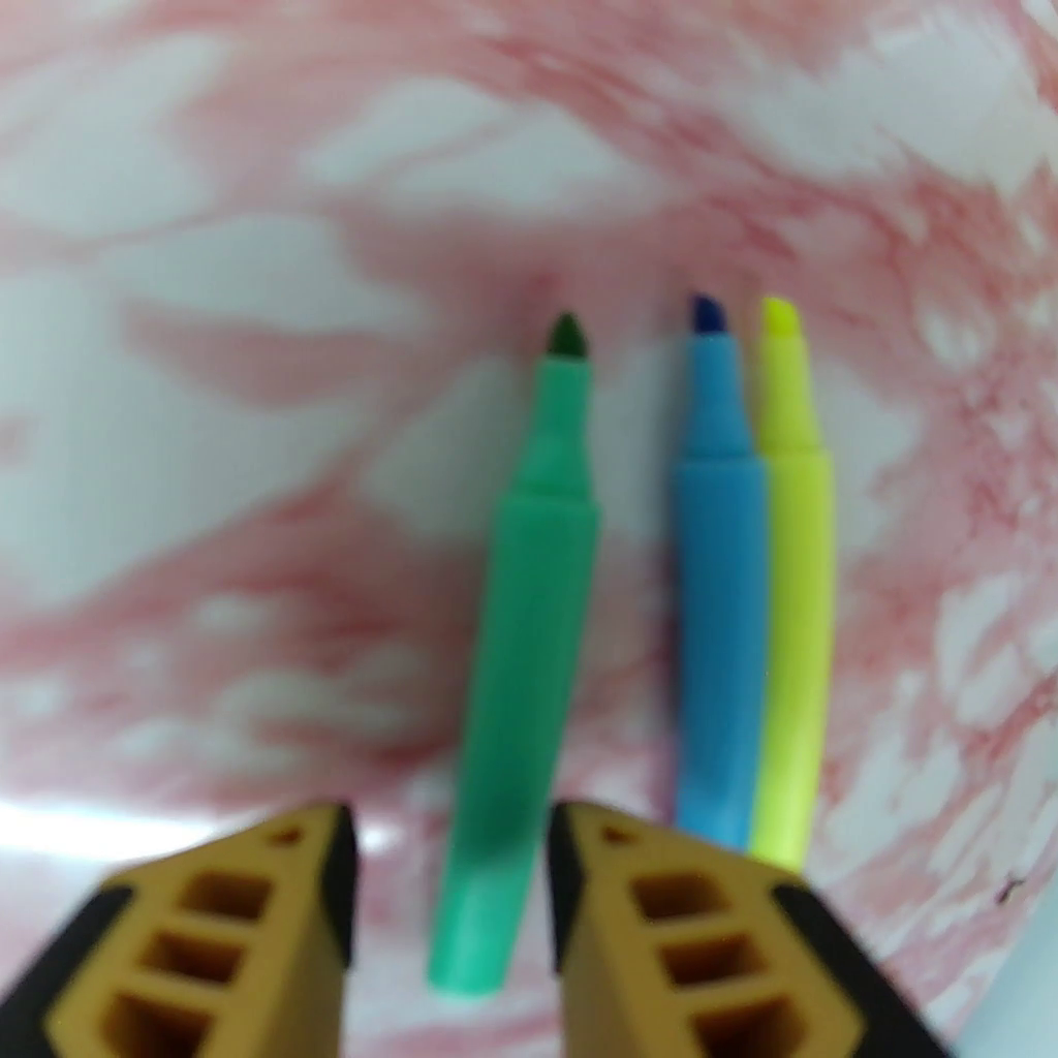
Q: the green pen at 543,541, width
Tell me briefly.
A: About 15 mm, judging by the image.
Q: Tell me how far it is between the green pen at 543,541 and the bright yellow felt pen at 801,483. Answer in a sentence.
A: I get 45 mm.
